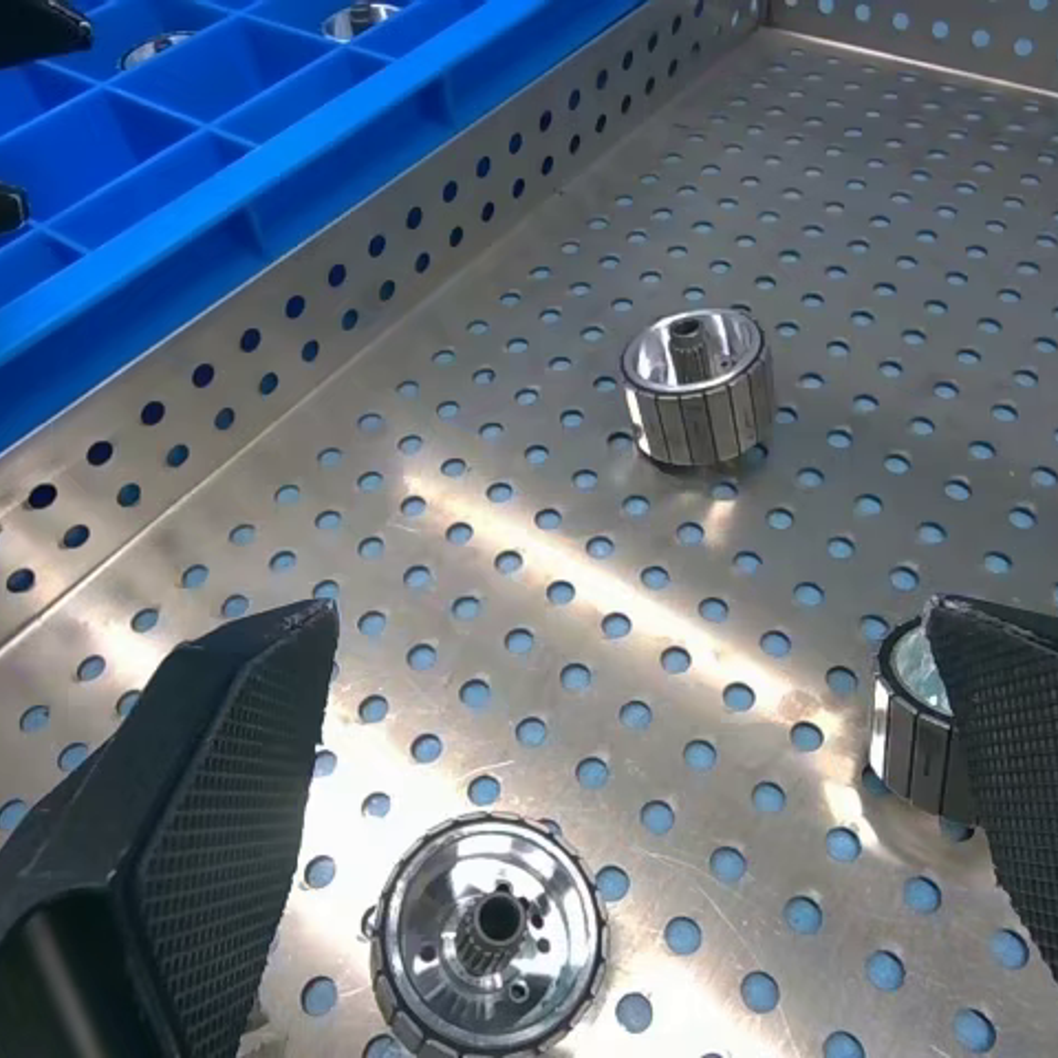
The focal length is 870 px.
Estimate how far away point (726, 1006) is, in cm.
15.5
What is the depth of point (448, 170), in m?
0.260
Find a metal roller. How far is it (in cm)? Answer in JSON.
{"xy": [699, 386], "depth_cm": 21.2}
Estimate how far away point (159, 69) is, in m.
0.292
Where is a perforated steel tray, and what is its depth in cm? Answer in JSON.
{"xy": [600, 644], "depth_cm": 20.2}
